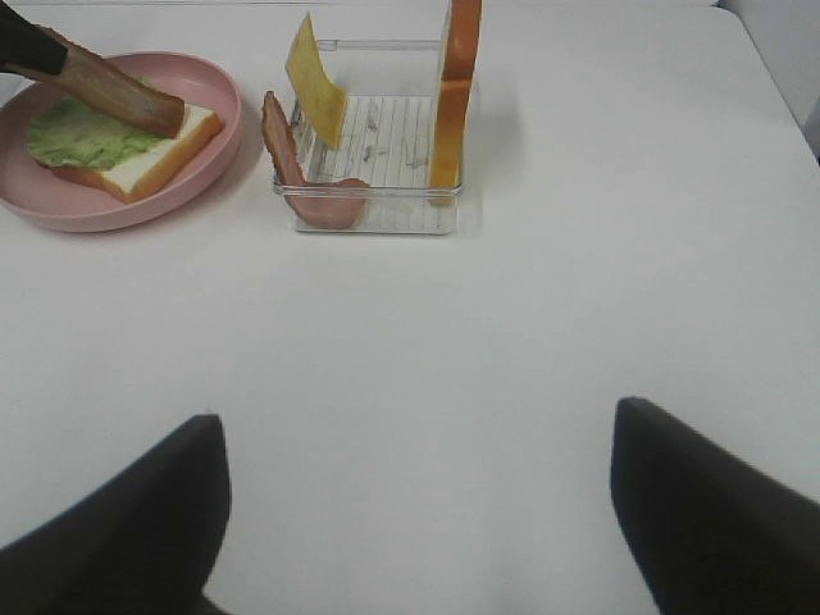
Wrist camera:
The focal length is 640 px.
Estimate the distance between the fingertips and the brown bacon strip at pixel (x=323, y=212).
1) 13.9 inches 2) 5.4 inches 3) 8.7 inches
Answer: 1
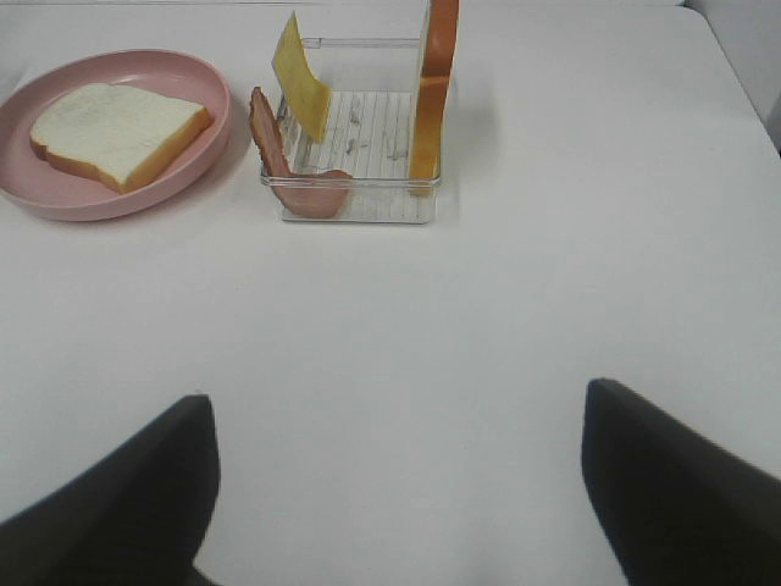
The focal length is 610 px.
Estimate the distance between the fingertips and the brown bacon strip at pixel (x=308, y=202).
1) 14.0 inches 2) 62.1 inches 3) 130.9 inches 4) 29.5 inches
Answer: 1
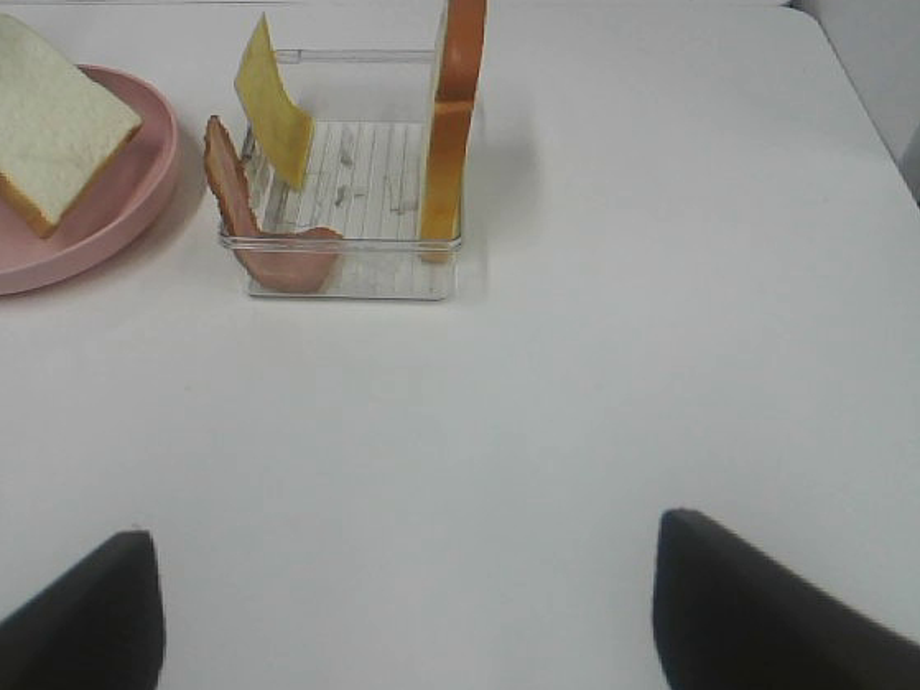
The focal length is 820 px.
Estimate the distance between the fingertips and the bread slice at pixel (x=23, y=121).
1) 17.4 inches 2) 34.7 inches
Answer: 1
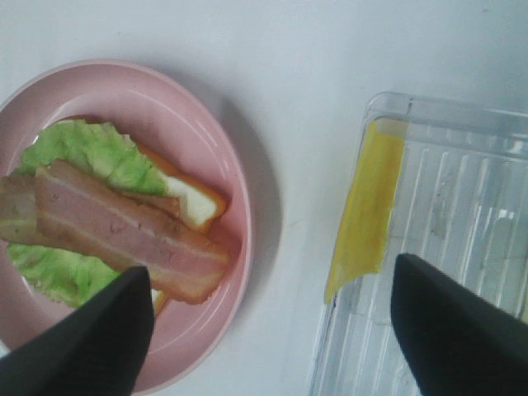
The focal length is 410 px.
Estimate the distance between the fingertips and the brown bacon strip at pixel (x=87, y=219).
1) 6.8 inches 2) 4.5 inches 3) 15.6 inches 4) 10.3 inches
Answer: 1
